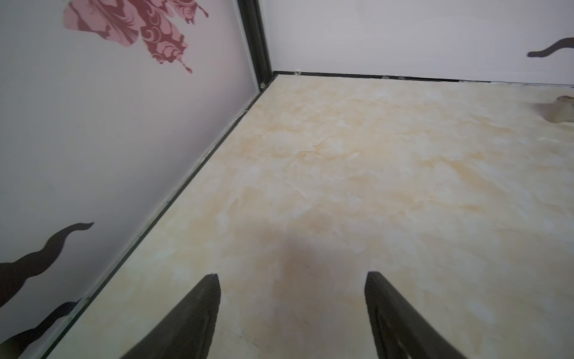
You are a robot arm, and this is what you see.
Depth-wise, which is further back, the spot at pixel <163, 37> or the spot at pixel <340, 215>? -> The spot at pixel <163, 37>
Depth-wise, which is further back, the spot at pixel <120, 44> or the spot at pixel <184, 265>? -> The spot at pixel <120, 44>
Depth-wise, which is further back, the spot at pixel <465, 134> or the spot at pixel <410, 189>? -> The spot at pixel <465, 134>
How far is the spot at pixel <502, 156> from where the picture was taken? (Unit: cm) Write numbers in words. -> Twenty-two centimetres
If you stretched a string from the spot at pixel <120, 44> straight to the spot at pixel <502, 156>, how long would it be? (Unit: cm) Write numbers in words. -> Forty-five centimetres
